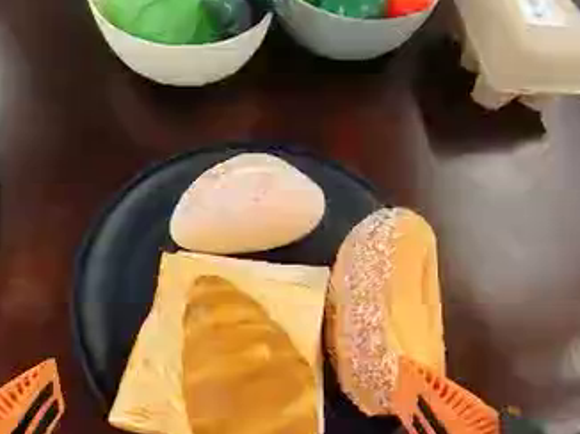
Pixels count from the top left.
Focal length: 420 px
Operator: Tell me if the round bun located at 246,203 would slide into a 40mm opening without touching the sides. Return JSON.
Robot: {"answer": false}
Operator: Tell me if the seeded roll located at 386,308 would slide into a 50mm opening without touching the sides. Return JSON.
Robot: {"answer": false}
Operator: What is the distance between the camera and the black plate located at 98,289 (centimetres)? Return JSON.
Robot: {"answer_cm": 29.5}
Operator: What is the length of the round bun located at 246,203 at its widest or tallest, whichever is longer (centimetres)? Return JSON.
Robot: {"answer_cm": 10.7}
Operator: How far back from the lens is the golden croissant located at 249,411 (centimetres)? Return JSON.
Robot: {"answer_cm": 19.7}
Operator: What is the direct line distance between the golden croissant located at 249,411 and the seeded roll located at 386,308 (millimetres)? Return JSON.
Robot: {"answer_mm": 105}
